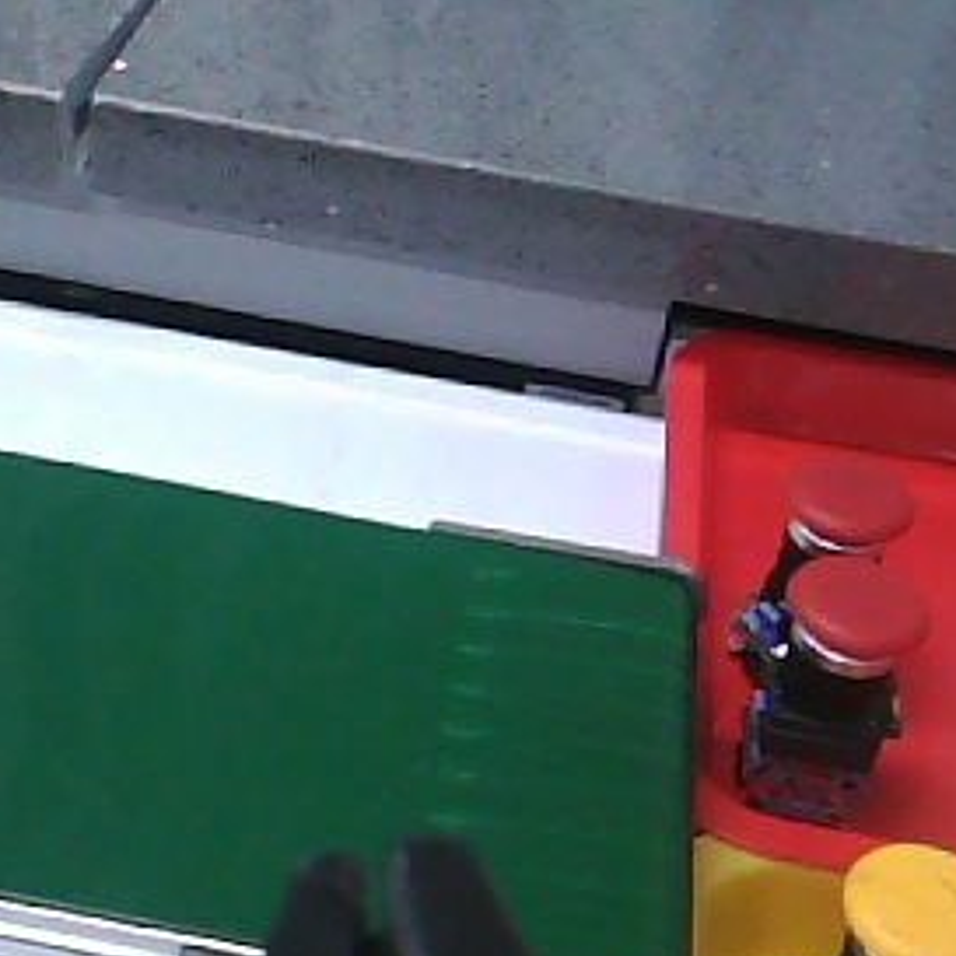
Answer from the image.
Operator: With the gripper opened to 8.8 cm, will the red button seen at 852,607 fit between the fingers?
Robot: yes
Operator: I'd like to know which is nearer the camera: the yellow button seen at 929,919 or the red button seen at 852,607.
Robot: the yellow button
Operator: Let me check the distance from the red button seen at 852,607 to the yellow button seen at 929,919.
Robot: 10.3 cm
